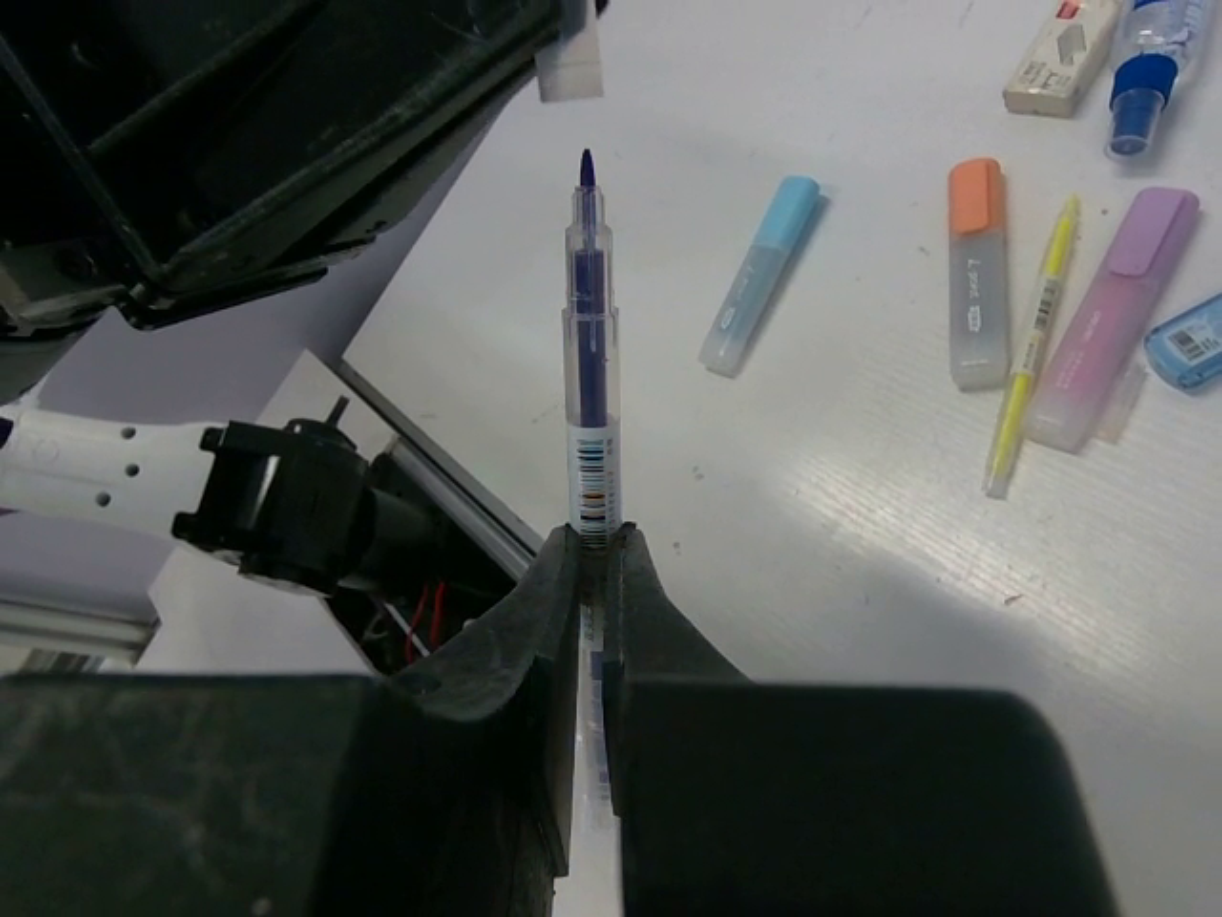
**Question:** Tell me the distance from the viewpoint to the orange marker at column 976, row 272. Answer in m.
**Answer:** 0.34m

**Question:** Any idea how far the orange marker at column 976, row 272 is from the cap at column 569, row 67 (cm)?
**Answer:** 28cm

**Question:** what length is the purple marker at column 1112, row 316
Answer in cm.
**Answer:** 12cm

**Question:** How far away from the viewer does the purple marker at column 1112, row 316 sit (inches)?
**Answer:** 12in

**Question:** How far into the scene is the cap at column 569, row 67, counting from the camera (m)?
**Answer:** 0.11m

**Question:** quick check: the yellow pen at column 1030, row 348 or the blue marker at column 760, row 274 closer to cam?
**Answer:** the yellow pen

